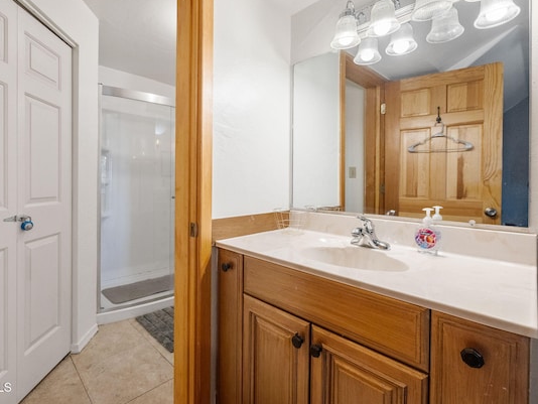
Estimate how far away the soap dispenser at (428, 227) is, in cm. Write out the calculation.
Edges: (435, 205), (425, 252)
Real size ≈ 17.9 cm
Size in pixels = √((435 - 425)² + (252 - 205)²) = 48 px
Focal length ≈ 270 px
Distance = focal length · real size / size in pixels = 270 · 17.9 / 48 = 100.7 cm
